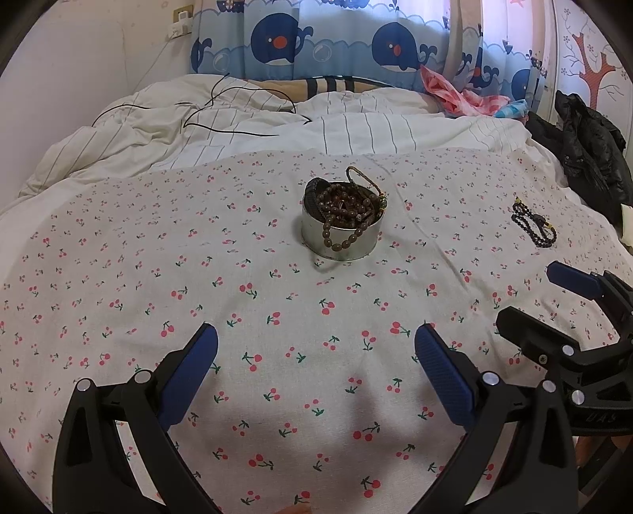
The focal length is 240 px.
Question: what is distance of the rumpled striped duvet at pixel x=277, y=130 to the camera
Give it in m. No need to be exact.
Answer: 0.54 meters.

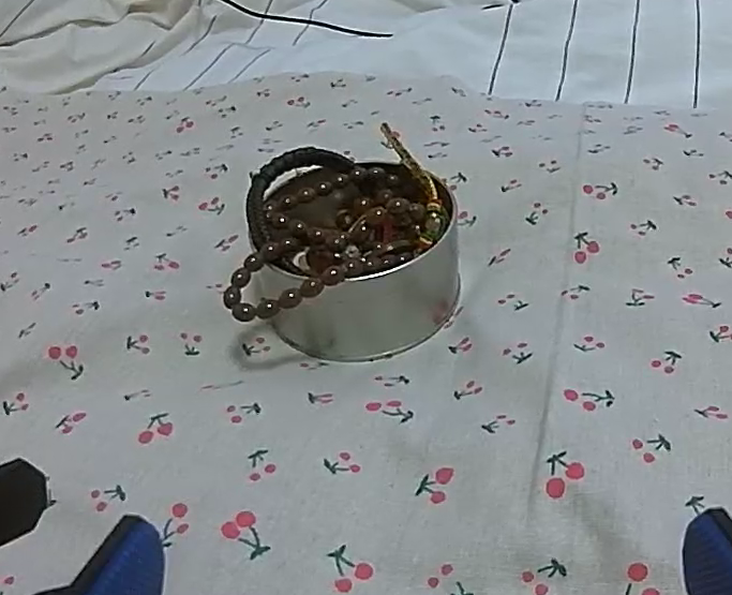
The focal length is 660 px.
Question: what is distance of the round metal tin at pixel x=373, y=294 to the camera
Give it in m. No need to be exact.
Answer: 0.28 meters.

